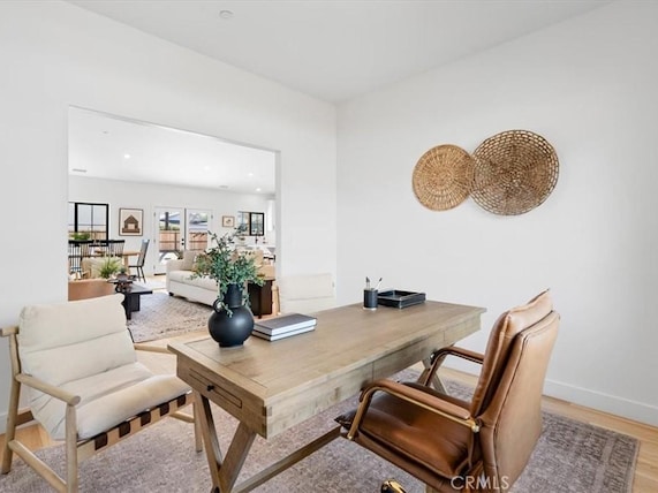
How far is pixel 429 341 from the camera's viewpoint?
5.94 ft

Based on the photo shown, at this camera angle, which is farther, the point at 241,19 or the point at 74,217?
the point at 74,217

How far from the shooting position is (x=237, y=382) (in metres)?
1.16

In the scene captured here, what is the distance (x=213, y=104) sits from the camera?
122 inches

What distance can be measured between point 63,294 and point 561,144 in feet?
12.0

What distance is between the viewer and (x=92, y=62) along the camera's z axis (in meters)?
2.41

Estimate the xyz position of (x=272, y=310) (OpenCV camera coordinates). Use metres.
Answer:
(-0.79, 0.89, 4.91)

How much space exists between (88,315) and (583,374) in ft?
10.9

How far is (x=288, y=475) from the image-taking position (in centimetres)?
176

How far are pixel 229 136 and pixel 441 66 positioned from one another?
2051mm

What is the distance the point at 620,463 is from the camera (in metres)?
1.91

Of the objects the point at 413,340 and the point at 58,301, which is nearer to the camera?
the point at 413,340

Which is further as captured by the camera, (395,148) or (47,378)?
(395,148)

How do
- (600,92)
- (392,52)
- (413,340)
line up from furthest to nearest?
(392,52) > (600,92) > (413,340)

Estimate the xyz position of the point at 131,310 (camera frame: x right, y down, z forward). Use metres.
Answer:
(-2.92, 0.95, 5.14)

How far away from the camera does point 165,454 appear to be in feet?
6.26

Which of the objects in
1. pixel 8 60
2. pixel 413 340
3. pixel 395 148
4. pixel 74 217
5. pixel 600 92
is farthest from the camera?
pixel 74 217

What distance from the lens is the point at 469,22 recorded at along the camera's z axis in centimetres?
262

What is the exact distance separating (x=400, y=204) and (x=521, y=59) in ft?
4.99

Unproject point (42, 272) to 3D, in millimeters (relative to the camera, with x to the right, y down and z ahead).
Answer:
(-1849, 167, 2216)

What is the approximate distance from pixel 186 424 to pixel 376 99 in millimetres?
3440

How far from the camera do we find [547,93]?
8.81 ft

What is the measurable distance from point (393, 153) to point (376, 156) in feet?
0.73
